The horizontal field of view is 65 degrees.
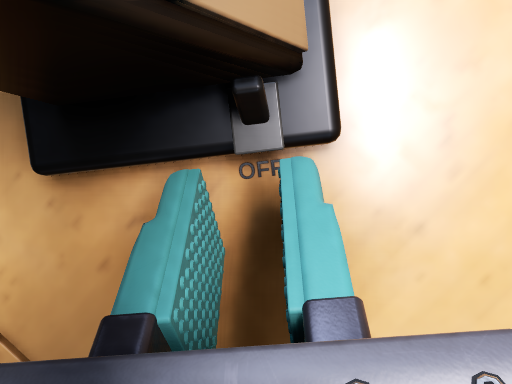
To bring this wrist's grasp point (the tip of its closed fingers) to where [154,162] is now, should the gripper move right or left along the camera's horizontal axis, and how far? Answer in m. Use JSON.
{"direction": "left", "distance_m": 0.036}

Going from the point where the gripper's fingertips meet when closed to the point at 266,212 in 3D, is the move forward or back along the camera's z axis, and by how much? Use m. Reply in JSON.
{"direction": "forward", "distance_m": 0.027}

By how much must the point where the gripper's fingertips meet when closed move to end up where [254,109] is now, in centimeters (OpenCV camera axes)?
(0.2, -3.3, 0.2)

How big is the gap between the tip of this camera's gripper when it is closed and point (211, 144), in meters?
0.031

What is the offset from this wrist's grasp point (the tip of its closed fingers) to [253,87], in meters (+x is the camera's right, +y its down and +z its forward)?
(0.001, -0.038, -0.008)

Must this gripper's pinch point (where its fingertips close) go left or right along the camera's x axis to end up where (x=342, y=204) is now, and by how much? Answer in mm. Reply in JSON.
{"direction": "right", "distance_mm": 35}

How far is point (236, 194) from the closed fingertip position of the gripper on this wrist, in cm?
2.9

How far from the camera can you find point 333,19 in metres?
0.150

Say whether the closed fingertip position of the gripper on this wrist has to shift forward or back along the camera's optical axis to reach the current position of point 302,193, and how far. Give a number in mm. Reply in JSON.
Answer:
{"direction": "back", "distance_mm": 28}

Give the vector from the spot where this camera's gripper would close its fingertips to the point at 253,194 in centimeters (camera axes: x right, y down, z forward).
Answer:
(0.1, -0.5, 2.7)

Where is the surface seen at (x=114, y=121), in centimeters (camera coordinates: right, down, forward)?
(-5.2, -2.6, 14.9)

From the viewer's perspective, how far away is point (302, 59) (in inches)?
5.41

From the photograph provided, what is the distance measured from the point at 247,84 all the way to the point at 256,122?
2.0cm

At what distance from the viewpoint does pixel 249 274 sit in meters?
0.161

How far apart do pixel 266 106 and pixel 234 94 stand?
13mm

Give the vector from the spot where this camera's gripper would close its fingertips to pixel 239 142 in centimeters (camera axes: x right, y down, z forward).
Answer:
(-0.4, -2.3, 1.2)

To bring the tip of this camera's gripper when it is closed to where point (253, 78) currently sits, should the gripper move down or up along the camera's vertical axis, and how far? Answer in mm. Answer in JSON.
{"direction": "up", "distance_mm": 40}

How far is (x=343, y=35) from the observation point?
0.150m

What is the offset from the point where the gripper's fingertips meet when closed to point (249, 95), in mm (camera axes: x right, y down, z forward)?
(0, -36, -6)
